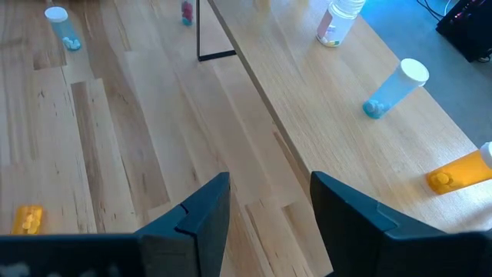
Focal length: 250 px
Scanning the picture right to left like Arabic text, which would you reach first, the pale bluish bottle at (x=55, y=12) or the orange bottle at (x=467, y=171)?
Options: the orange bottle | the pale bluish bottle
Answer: the orange bottle
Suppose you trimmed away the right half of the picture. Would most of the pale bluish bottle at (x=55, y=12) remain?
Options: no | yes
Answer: yes
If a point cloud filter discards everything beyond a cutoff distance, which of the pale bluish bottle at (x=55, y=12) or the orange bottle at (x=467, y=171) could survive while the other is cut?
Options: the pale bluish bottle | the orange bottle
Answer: the orange bottle
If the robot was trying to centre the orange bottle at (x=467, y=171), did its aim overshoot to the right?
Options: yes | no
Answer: no
